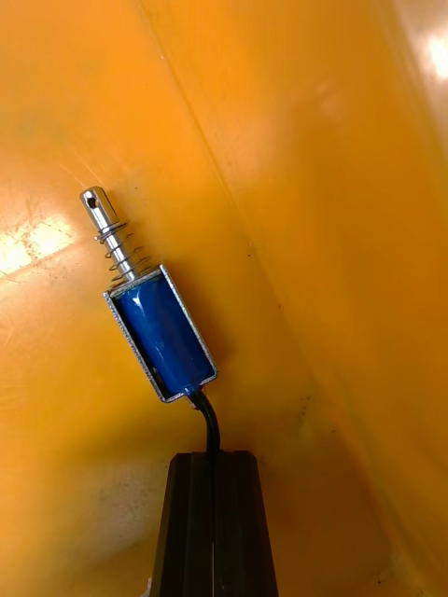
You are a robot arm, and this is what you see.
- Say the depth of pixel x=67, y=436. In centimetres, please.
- 9.7 cm
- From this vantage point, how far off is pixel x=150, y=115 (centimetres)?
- 9.1 cm
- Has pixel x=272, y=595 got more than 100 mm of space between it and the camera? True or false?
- false
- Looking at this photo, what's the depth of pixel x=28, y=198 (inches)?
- 3.5 in
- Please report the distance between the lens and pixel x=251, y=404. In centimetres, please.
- 10.2 cm
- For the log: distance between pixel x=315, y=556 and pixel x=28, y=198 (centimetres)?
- 13.1 cm
